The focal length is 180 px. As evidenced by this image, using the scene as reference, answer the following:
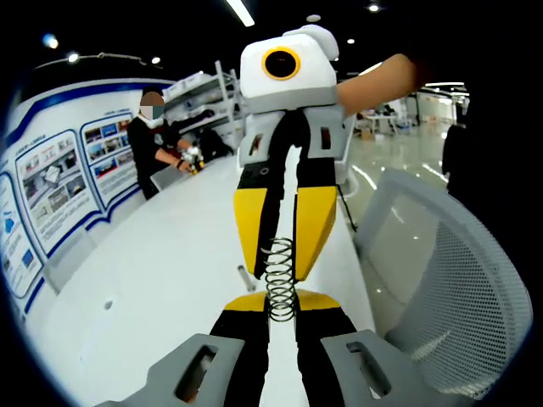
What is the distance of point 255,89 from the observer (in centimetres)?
11.8

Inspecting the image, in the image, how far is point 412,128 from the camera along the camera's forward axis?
170.43 inches

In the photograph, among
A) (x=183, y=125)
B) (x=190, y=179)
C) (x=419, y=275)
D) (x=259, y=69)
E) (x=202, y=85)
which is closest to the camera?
(x=259, y=69)

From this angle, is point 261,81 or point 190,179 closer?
point 261,81

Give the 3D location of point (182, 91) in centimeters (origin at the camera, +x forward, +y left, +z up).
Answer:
(183.0, 126.8, 157.8)

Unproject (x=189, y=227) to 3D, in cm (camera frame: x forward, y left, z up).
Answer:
(56.2, 29.5, -6.7)

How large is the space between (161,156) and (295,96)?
4.864 ft

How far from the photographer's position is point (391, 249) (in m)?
0.252

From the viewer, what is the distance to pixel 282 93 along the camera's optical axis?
11.9 centimetres

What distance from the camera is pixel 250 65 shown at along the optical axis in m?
0.102

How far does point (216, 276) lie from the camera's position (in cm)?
34.1

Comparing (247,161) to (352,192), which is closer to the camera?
(247,161)

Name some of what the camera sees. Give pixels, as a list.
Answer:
- grey mesh chair [458,289]
- thin steel coil [280,284]

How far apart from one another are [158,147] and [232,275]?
1.424 meters

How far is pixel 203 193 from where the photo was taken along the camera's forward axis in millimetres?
847

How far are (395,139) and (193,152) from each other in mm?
4904

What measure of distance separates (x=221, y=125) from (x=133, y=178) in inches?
58.67

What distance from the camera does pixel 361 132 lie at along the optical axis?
169.55 inches
